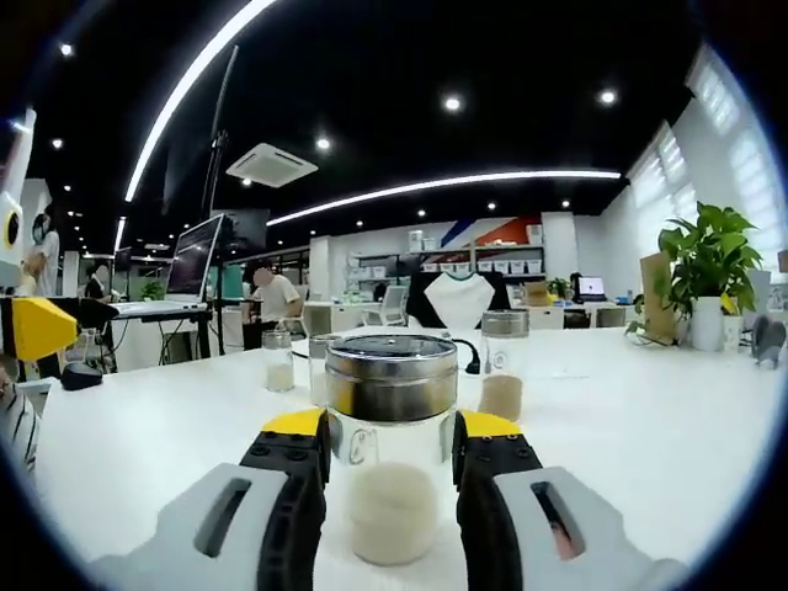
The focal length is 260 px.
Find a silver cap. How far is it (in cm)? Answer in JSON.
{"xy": [384, 378], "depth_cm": 7.8}
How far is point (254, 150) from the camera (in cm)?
224.9
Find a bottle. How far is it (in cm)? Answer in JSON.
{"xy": [505, 329], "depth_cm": 24.3}
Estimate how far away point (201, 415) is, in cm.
22.2
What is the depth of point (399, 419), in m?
0.078
